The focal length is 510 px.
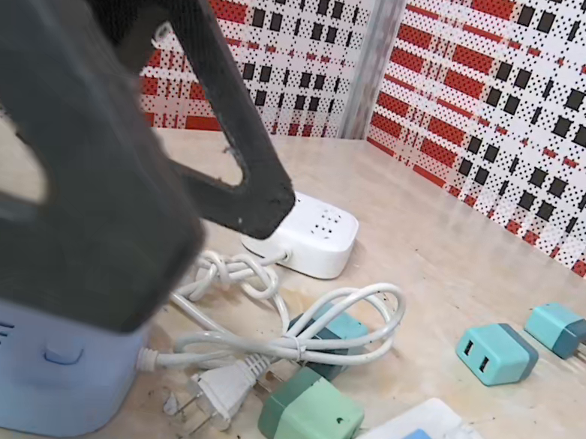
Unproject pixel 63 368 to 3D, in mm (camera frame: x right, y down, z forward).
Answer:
(-109, 67, 237)

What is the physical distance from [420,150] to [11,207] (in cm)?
84.7

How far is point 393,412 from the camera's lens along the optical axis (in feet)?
1.022

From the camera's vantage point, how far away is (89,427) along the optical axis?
23.7 centimetres

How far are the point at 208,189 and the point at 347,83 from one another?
80.5 cm

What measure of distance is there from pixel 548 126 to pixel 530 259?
19.3cm

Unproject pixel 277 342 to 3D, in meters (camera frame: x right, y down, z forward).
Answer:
(-0.008, 0.068, 0.286)

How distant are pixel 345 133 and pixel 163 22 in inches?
31.41

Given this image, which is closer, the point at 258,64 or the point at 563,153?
the point at 563,153

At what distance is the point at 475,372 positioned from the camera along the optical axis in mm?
369

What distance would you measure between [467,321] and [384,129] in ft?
1.733

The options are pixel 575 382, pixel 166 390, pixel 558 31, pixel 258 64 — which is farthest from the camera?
pixel 258 64

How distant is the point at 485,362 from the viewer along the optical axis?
1.199 ft

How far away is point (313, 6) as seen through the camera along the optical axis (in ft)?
2.626

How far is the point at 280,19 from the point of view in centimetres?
77.8

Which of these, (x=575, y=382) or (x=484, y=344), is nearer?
(x=484, y=344)

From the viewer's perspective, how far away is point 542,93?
0.703 m

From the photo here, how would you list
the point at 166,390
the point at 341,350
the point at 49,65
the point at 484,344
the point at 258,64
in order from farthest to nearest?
the point at 258,64
the point at 484,344
the point at 341,350
the point at 166,390
the point at 49,65

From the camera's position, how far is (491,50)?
75.6 cm

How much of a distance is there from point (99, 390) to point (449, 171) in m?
0.698

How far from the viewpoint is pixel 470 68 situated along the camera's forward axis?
78.3 centimetres

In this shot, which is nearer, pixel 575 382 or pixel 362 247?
pixel 575 382

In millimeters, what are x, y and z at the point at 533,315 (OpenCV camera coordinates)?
(219, 83, 444)
